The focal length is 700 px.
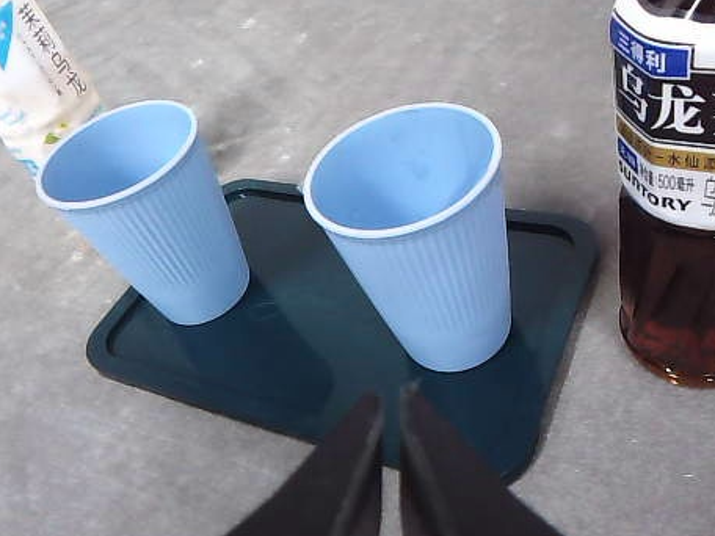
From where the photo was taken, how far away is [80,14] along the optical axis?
2.549 ft

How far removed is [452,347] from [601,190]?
142mm

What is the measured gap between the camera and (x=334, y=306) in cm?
38.3

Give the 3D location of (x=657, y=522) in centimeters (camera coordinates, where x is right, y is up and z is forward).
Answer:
(11.4, -9.6, 26.8)

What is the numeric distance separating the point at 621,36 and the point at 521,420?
6.75 inches

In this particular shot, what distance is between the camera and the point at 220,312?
40.1 cm

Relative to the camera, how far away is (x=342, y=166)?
30.9 centimetres

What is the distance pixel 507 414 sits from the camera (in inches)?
12.26

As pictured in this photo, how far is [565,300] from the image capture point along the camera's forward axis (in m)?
0.34

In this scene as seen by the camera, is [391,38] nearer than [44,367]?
No

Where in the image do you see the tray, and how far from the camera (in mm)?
(330, 356), 362 mm

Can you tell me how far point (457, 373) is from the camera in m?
0.33

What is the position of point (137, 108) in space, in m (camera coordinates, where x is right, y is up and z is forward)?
(-0.116, 0.084, 0.377)

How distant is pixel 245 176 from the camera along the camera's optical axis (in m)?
0.49

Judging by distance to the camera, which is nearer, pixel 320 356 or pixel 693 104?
pixel 693 104

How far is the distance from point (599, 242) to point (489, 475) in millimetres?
298

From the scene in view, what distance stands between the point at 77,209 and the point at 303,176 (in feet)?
0.57

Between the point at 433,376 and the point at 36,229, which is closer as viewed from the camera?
the point at 433,376
